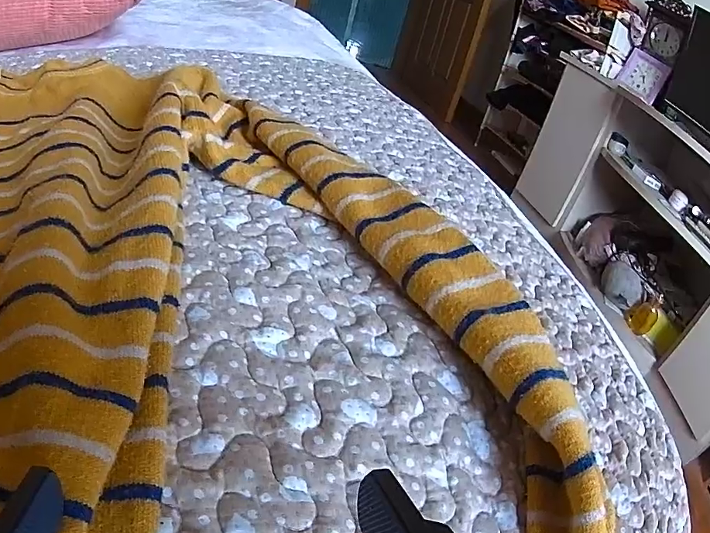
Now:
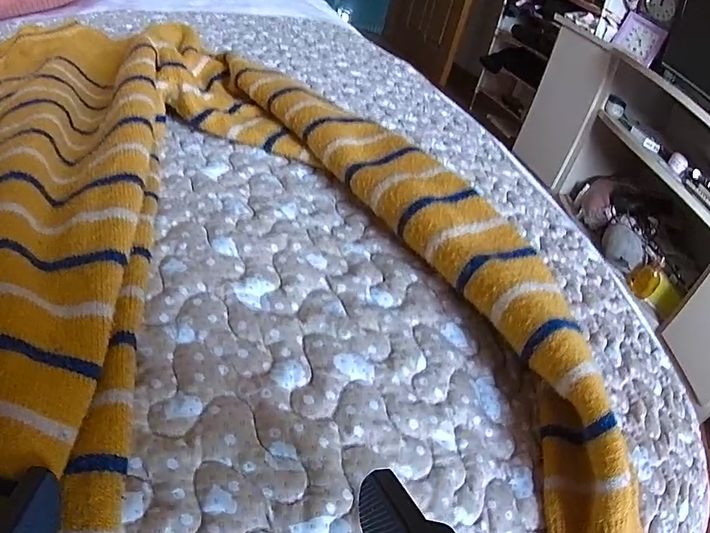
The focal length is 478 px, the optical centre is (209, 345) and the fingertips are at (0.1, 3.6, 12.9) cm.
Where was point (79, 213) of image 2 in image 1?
[115, 261]
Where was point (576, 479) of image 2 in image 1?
[557, 514]
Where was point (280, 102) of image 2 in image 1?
[297, 155]
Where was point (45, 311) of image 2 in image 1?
[86, 352]
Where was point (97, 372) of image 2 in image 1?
[134, 406]
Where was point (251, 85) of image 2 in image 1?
[269, 136]
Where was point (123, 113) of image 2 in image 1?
[152, 164]
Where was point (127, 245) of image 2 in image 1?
[159, 294]
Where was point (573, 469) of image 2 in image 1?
[554, 504]
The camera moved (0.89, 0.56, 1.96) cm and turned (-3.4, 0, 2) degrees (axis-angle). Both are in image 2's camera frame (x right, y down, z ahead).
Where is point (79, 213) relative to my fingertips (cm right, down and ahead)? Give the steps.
Same point in image 1: (115, 261)
Lens distortion: too large to triangulate
Depth ≈ 17.5 cm
Right of the camera ≈ -5.0 cm
Down from the camera ≈ -5.1 cm
Offset = (right, down, depth) - fingertips = (-5.0, -5.1, 17.5) - (0.1, 3.6, 12.9) = (-5.1, -8.7, 4.6) cm
Would the fingertips close on that exact spot? no
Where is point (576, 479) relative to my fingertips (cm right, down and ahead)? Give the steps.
Same point in image 1: (557, 514)
Lens distortion: noticeable, but triangulation still works here
With the camera's turn undone = (557, 514) rotated by (3.4, 0, -2) degrees = (556, 471)
Parallax in x = 556 - 576 = -20 px
Pixels from centre = 556 - 209 = 347 px
Depth = (focal length × move right - pixels from centre × move ahead) / parallax = (478 × 0.89 - 347 × 1.96) / (-20) = (425.42 - 680.12) / (-20) = -254.7 / (-20) = 12.7 cm
Right of the camera ≈ 13.0 cm
Down from the camera ≈ 4.8 cm
Offset = (right, down, depth) - fingertips = (13.0, 4.8, 12.7) - (0.1, 3.6, 12.9) = (12.9, 1.2, -0.2) cm
Would the fingertips close on that exact spot? no
